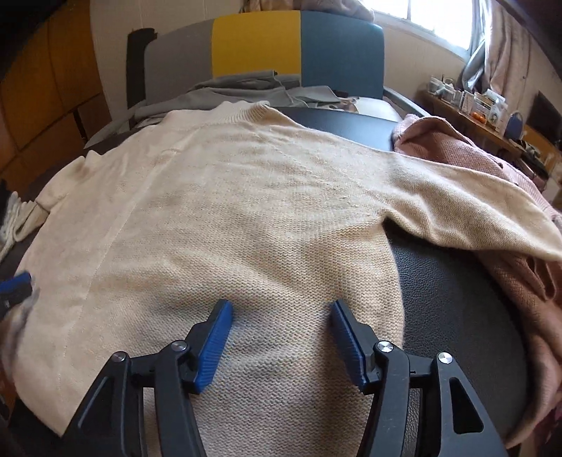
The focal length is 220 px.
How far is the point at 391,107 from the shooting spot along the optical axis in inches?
25.14

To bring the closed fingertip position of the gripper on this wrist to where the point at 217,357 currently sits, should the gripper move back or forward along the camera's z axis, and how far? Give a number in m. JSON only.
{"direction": "back", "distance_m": 0.043}

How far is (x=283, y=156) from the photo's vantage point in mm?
225

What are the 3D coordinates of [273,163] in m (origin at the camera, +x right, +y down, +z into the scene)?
(-0.007, -0.085, 0.214)

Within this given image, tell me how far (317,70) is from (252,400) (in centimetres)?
100.4

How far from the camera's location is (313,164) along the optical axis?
215 mm

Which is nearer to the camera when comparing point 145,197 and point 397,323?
point 397,323

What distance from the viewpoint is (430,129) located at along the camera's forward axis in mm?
240

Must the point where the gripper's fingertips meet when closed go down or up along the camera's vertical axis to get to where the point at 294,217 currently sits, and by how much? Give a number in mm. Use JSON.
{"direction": "up", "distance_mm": 58}

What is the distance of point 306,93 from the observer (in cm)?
61.6

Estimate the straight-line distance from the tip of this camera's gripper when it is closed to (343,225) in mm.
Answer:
70

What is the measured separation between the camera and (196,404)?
0.083m

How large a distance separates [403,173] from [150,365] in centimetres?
26.1

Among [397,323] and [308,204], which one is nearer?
[397,323]

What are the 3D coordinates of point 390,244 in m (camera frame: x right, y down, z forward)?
(0.084, -0.001, 0.150)

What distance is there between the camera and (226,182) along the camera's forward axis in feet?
0.637

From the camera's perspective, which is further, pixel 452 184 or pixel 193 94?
pixel 193 94

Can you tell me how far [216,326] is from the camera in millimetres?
92

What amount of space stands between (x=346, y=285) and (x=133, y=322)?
0.443 feet

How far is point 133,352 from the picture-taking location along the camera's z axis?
95mm

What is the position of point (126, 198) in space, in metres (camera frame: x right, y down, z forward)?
(-0.164, -0.050, 0.185)

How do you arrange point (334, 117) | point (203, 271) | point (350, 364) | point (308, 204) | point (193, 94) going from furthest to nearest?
point (193, 94), point (334, 117), point (308, 204), point (203, 271), point (350, 364)

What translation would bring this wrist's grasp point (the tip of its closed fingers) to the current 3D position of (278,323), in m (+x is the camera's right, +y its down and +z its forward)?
(-0.002, 0.006, -0.017)

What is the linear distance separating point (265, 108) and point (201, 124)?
0.108 metres

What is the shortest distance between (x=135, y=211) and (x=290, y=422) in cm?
21.1

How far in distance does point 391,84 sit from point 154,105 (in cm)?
123.8

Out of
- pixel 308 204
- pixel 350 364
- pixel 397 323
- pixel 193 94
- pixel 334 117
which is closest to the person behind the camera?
pixel 350 364
